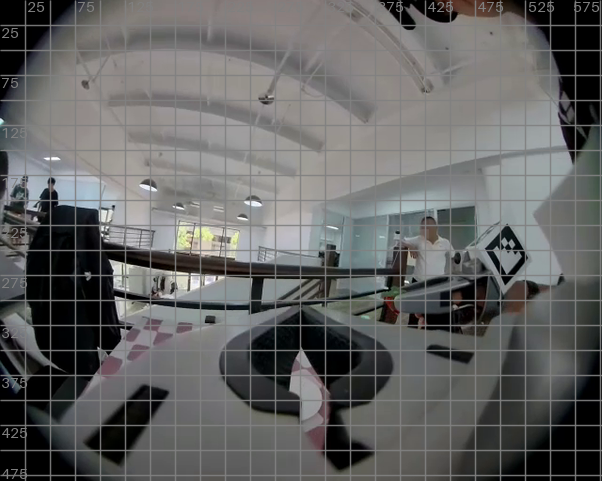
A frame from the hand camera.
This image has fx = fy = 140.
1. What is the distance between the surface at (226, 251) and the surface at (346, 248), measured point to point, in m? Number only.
4.99
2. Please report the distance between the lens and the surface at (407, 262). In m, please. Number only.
1.49
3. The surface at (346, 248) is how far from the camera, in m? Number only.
4.51
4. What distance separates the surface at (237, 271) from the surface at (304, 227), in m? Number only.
3.46
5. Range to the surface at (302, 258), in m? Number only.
2.54
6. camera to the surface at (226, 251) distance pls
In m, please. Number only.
5.97
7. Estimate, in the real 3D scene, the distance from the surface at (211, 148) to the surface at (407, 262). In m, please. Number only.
5.19
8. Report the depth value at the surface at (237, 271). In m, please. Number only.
0.64
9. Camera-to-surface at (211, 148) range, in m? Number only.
3.34
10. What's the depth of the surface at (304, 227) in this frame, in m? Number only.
4.04
